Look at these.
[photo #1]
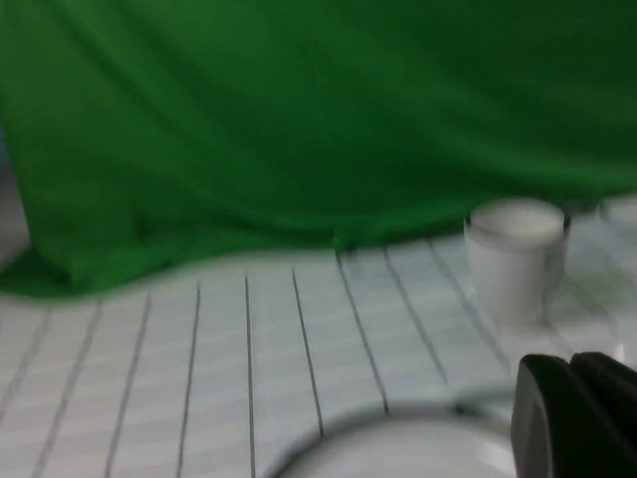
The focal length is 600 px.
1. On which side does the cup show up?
Right
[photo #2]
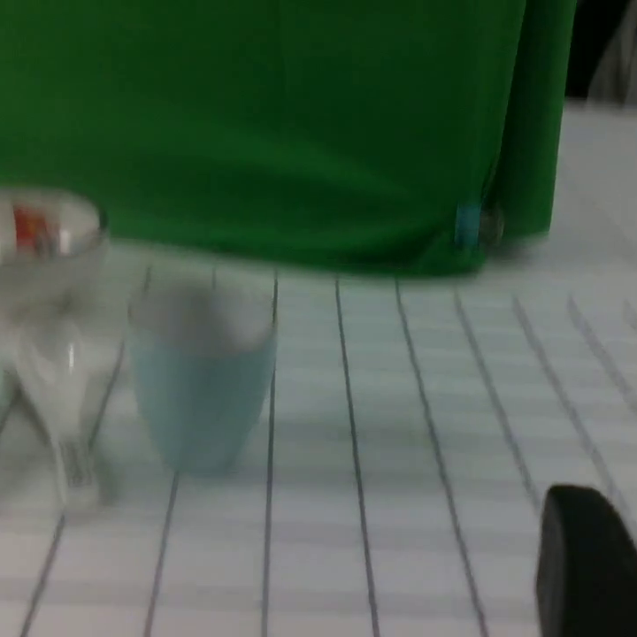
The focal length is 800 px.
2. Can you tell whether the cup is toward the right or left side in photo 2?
Left
